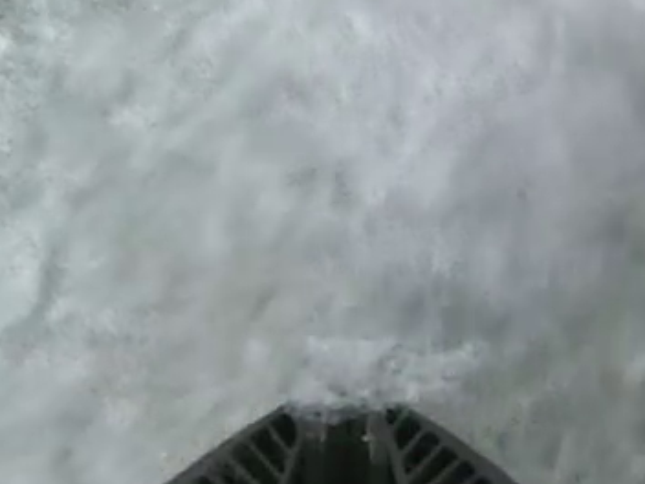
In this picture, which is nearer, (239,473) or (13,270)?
(239,473)

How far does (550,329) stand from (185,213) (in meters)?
0.07

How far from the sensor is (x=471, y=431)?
0.14 meters

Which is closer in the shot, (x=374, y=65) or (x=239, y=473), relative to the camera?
(x=239, y=473)

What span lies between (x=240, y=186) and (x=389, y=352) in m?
0.04

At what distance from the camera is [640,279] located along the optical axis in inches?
5.85

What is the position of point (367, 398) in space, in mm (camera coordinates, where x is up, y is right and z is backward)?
(-27, 8, -142)

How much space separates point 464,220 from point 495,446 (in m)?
0.04

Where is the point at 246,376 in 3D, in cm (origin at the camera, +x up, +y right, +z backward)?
(-2.3, -1.3, -14.2)

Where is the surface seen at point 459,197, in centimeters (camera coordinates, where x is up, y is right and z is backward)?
(0.8, 2.5, -15.0)

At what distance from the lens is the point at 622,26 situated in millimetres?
157

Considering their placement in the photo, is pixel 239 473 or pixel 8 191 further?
pixel 8 191

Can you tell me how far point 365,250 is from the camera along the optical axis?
0.483ft

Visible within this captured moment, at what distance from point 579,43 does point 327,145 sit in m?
0.05

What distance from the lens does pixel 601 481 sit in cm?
14.2

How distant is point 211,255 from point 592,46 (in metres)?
0.08

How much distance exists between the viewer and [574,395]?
14.4cm

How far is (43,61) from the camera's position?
5.95 inches

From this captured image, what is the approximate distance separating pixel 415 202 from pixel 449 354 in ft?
0.09

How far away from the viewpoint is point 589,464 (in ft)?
0.47

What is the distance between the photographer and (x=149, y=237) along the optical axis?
5.74 inches
